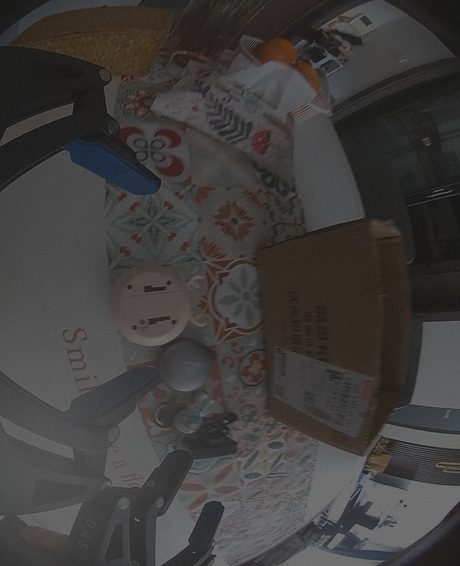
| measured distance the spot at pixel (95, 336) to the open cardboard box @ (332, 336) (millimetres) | 221 |
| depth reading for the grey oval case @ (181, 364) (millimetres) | 189 |
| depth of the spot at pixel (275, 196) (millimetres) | 304 |
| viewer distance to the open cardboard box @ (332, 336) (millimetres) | 176 |
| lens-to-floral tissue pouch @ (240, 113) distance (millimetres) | 215 |
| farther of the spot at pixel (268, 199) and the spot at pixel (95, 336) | spot at pixel (268, 199) |
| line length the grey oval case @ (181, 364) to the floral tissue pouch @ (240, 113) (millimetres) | 296 |
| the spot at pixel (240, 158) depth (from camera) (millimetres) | 279 |
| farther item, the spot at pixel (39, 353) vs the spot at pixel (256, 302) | spot at pixel (256, 302) |
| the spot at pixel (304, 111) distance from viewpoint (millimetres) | 319 |
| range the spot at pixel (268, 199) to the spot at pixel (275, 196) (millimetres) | 19 |
